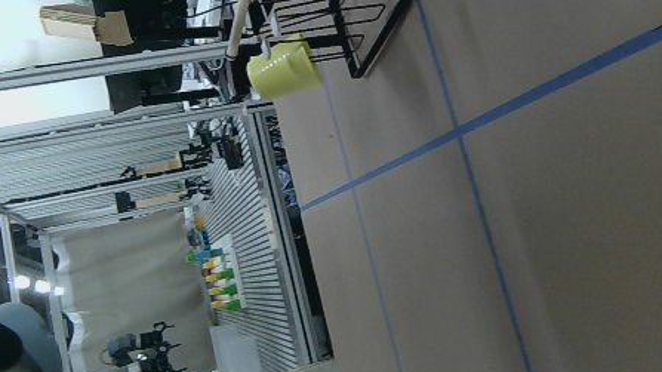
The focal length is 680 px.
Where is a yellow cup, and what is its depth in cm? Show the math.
Location: (289, 71)
Edges: (249, 79), (309, 60)
Size in the image = √((309 − 249)² + (79 − 60)²) = 63 px
Actual size ≈ 8.3 cm
Distance = focal length × actual size / size in the image = 680 × 8.3 / 63 = 89.6 cm
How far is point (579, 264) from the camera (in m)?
0.570
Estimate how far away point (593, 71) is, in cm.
51.3
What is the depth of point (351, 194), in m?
1.123
